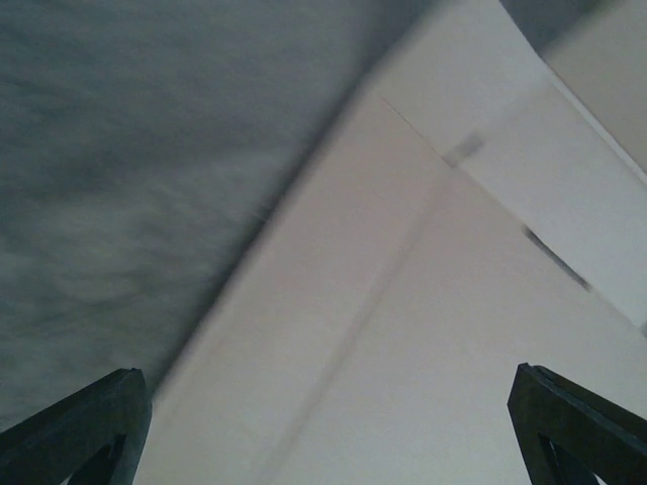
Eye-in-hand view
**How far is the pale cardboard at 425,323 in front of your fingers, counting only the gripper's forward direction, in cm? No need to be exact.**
approx. 9 centimeters

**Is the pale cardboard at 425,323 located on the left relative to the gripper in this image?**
no

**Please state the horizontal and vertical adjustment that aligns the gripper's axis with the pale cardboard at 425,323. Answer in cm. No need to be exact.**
5 centimeters to the right; 5 centimeters down

